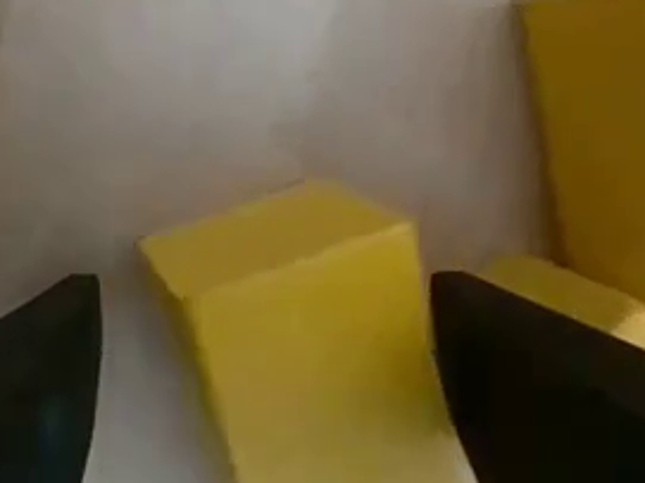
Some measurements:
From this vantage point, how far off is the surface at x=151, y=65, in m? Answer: 0.108
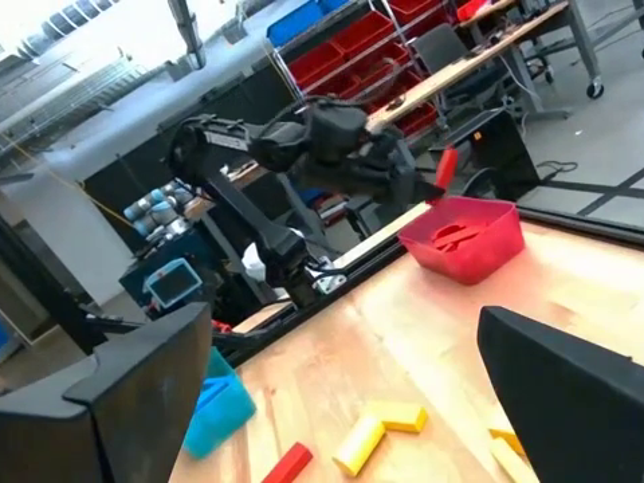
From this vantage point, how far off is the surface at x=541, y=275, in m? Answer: 0.570
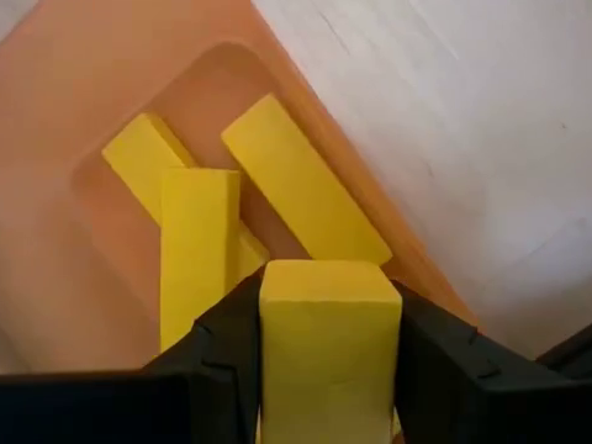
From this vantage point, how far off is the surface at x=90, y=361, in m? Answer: 0.189
